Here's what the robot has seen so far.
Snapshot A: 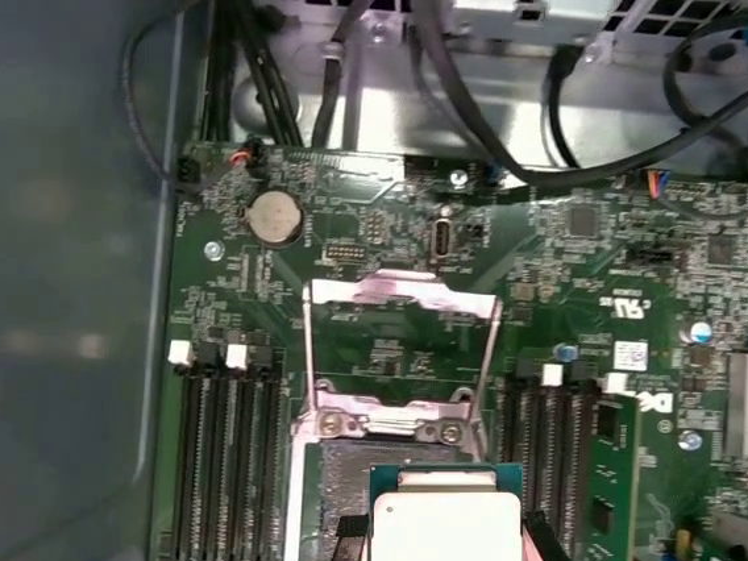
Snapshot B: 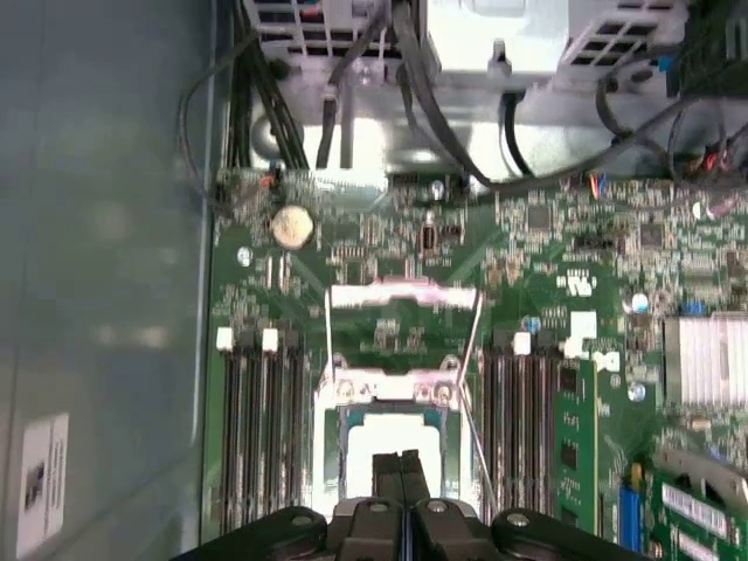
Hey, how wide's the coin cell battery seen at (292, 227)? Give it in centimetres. around 2.1 centimeters
